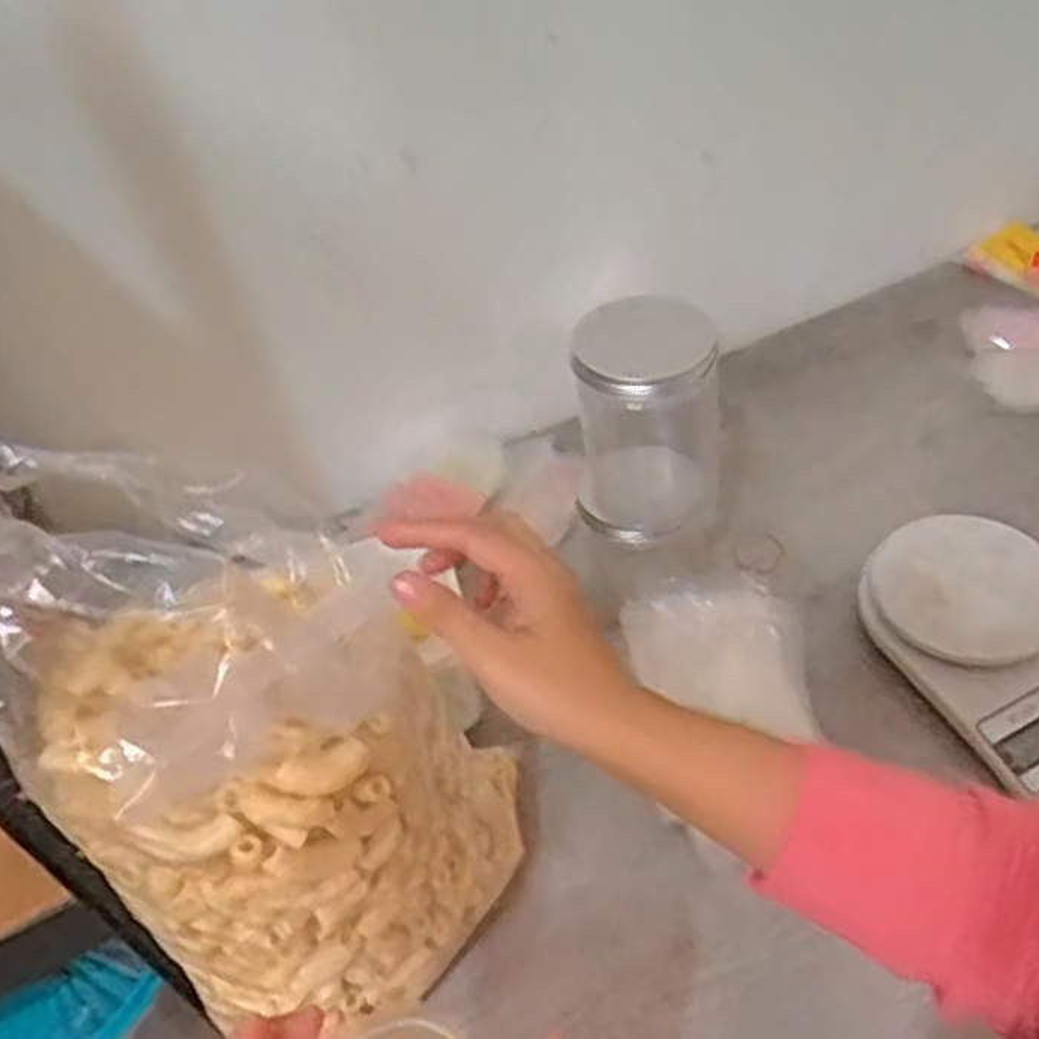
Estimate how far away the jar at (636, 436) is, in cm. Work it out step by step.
Edges: (642, 295), (650, 543)
Real span ≈ 16.6 cm
Apparent span = sqrt((650 - 642)^2 + (543 - 295)^2) = 248 px
Focal length ≈ 980 px
Distance from the camera = focal length * real span / apparent span = 980 * 16.6 / 248 = 65.6 cm
